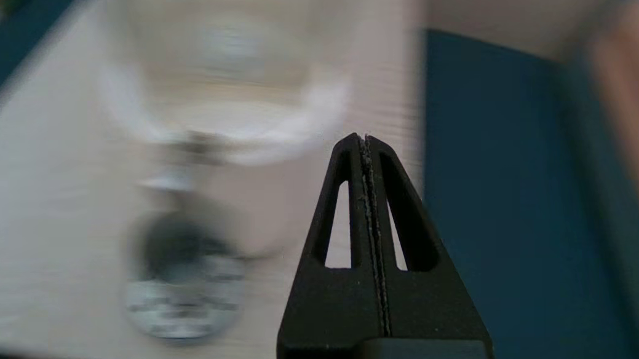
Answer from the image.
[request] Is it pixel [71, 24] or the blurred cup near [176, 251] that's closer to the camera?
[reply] The blurred cup near [176, 251]
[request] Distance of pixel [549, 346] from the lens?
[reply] 84.1 cm
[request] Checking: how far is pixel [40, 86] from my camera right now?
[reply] 62.2 cm
